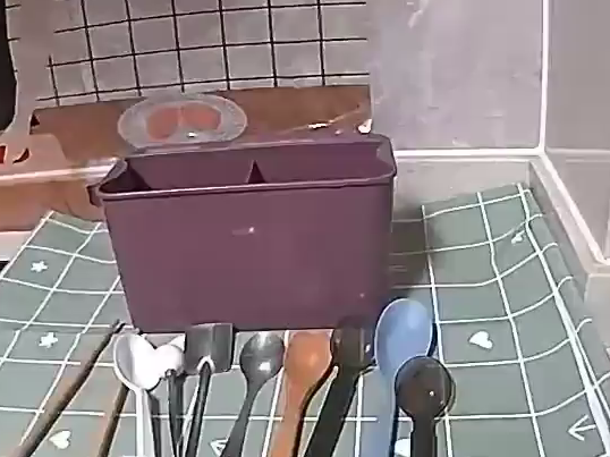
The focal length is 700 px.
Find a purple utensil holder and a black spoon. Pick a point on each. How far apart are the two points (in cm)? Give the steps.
Purple utensil holder: at (272, 234), depth ≈ 43.4 cm
Black spoon: at (423, 387), depth ≈ 39.7 cm
Offset in the image plane ≈ 12.7 cm
Depth offset = 43.4 - 39.7 = 3.7 cm
Distance = sqrt(offset in the image plane^2 + depth offset^2) = sqrt(12.7^2 + 3.7^2) = 13.2 cm
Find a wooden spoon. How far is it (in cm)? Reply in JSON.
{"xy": [310, 346], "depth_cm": 43.7}
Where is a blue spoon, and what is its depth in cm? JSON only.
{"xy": [405, 330], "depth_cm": 43.1}
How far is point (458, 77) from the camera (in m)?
0.552
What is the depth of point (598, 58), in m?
0.397
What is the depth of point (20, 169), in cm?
63.0
